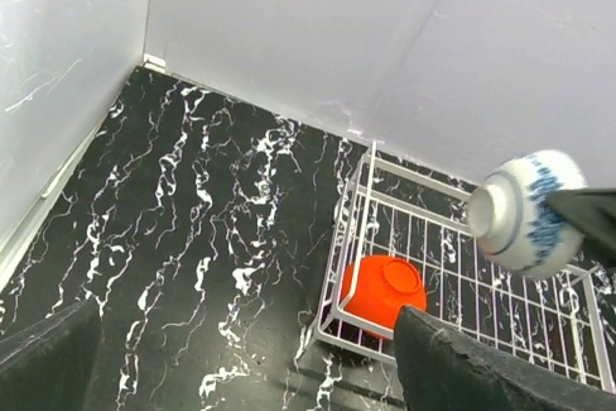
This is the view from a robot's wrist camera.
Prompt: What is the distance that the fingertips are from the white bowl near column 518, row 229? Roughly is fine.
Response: 0.35 meters

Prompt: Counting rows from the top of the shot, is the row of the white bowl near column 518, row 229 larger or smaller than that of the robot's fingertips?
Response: smaller

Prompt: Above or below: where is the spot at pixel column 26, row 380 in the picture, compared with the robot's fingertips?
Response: below

